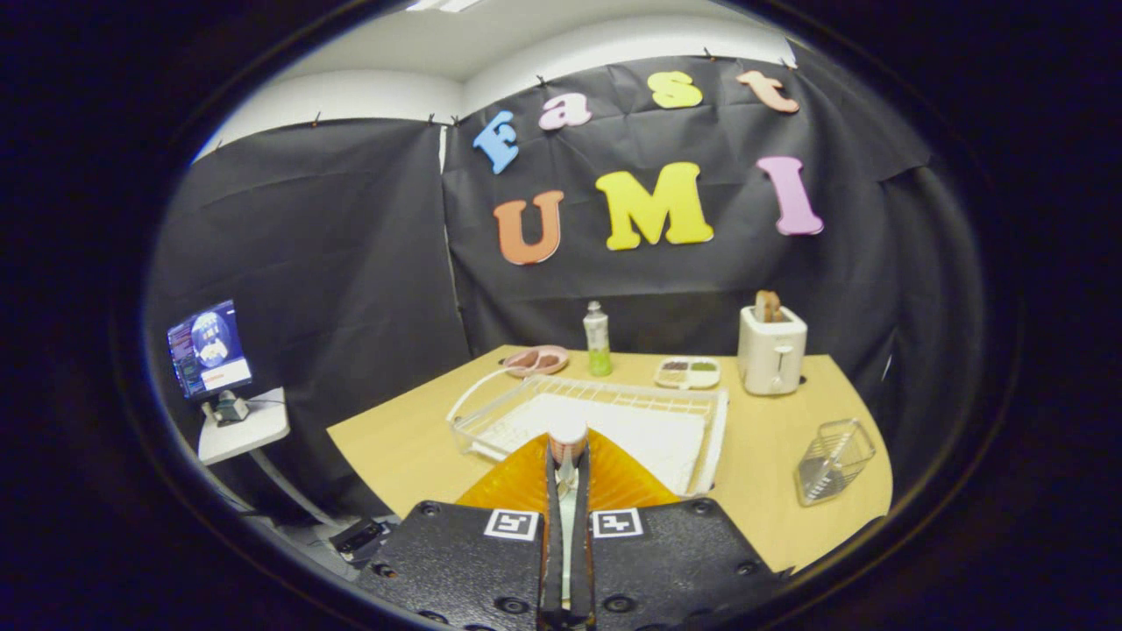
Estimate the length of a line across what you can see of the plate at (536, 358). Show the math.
True size ~ 20.4 cm
Edge pixels: (502, 364), (569, 357)
Size in the image = sqrt((569 - 502)**2 + (364 - 357)**2) = 67 px
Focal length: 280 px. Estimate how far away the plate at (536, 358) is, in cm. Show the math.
Distance from the camera = focal length * true size / size in the image = 280 * 20.4 / 67 = 85.3 cm
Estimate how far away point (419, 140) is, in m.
0.894
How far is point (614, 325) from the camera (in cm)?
96.8
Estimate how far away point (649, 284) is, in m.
0.881
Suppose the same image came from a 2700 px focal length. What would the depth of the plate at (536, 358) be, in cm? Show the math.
Distance from the camera = focal length * true size / size in the image = 2700 * 20.4 / 67 = 822.1 cm
